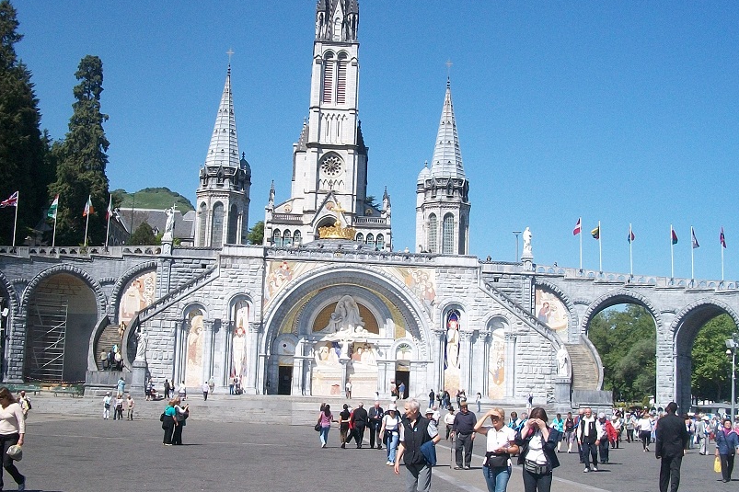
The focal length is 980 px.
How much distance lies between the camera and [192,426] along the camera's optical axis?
3170cm

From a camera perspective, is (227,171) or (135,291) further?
(227,171)

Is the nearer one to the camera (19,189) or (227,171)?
(19,189)

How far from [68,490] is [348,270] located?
32774 mm

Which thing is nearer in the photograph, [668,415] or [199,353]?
[668,415]

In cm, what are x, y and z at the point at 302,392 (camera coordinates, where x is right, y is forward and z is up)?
(-317, 4617, -691)

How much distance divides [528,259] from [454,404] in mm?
8931

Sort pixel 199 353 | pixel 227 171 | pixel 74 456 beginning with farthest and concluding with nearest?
pixel 227 171, pixel 199 353, pixel 74 456

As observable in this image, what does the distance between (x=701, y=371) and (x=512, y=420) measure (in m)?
47.8

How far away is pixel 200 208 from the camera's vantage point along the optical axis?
218ft

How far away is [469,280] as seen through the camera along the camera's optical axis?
4603cm

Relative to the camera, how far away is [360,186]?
75.0 m

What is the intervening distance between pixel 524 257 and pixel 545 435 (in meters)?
39.2

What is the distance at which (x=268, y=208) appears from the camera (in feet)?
255

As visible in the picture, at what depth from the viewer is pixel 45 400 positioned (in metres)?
36.8

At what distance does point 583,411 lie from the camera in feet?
69.6

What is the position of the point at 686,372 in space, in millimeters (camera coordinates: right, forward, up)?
(16390, 50660, -6574)

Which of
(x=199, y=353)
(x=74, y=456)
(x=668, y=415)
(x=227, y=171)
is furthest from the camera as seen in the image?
(x=227, y=171)

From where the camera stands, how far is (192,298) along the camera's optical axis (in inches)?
1761

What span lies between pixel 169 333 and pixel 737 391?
45.4 metres

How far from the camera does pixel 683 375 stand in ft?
165

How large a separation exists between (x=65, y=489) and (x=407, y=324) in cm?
3376

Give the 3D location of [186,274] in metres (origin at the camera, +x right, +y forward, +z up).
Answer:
(-9.06, 48.29, -1.41)
